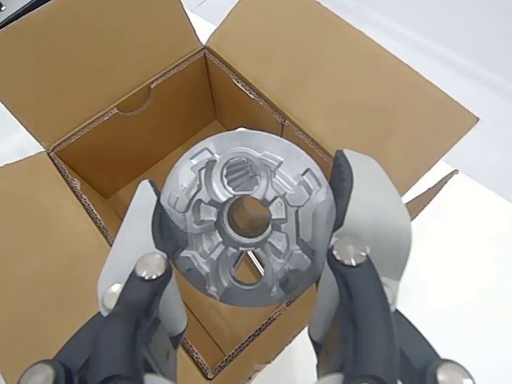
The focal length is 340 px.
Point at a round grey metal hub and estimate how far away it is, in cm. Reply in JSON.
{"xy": [261, 185], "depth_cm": 11.0}
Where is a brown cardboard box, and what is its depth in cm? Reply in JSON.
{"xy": [108, 74], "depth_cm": 38.9}
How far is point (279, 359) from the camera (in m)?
0.431
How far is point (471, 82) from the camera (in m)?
1.403
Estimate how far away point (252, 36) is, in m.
0.411
